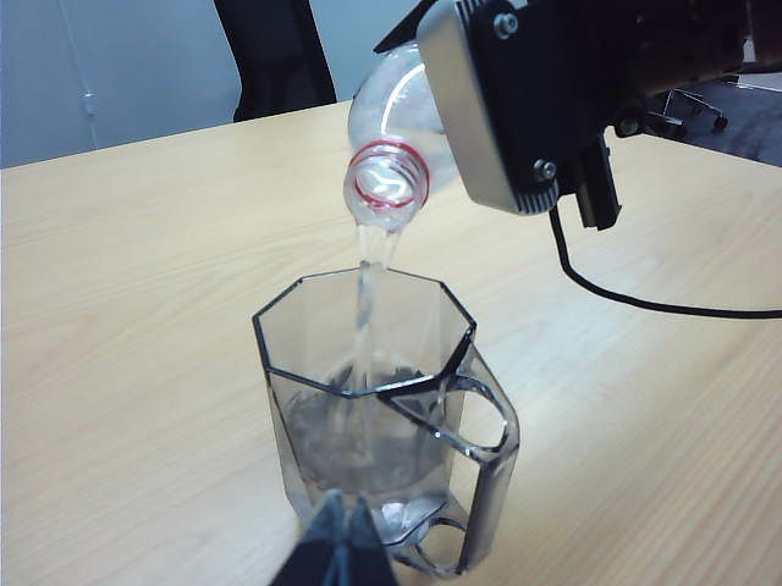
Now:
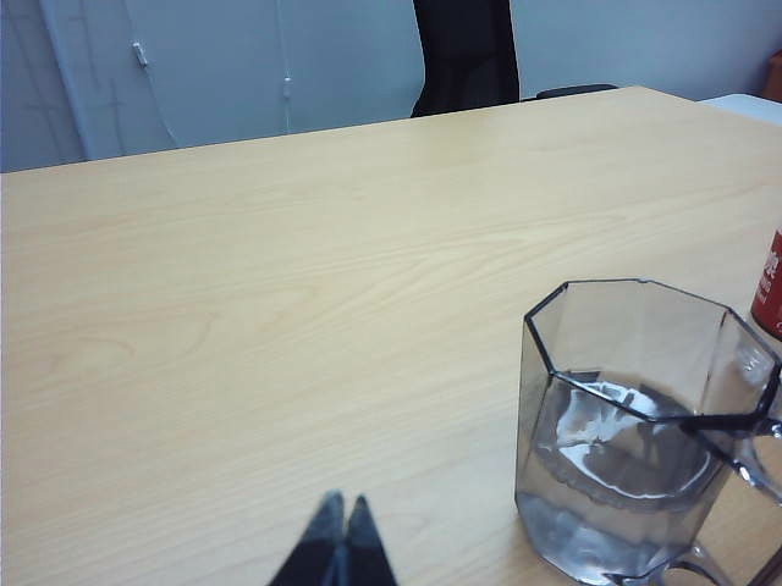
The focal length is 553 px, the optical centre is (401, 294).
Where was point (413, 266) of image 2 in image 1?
[206, 280]
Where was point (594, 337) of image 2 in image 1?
[340, 326]
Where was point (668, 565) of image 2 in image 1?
[428, 524]
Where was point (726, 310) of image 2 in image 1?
[440, 285]
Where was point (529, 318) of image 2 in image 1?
[257, 318]
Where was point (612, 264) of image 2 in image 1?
[403, 253]
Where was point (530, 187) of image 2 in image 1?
[331, 187]
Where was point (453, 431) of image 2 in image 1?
[239, 441]
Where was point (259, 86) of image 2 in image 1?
[56, 103]
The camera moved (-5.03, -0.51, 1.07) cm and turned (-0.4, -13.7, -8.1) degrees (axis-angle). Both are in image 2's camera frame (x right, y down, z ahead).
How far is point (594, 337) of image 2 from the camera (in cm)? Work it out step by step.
Same point in image 1: (340, 326)
Lens distortion: small
Corrected for the turn = (340, 326) rotated by (0.4, 13.7, 8.1) degrees = (469, 323)
Disparity in x = 469 - 594 = -125 px
Pixels from centre = 469 - 401 = 68 px
Depth = (focal length × move right - pixels from centre × move ahead) / disparity = (553 × (-5.03) - 68 × 1.07) / (-125) = (-2781.59 - 72.76) / (-125) = -2854.35 / (-125) = 22.8 cm
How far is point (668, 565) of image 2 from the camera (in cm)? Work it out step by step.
Same point in image 1: (428, 524)
Lens distortion: small
Corrected for the turn = (428, 524) rotated by (0.4, 13.7, 8.1) degrees = (530, 538)
Disparity in x = 530 - 668 = -138 px
Pixels from centre = 530 - 401 = 129 px
Depth = (focal length × move right - pixels from centre × move ahead) / disparity = (553 × (-5.03) - 129 × 1.07) / (-138) = (-2781.59 - 138.03) / (-138) = -2919.62 / (-138) = 21.2 cm
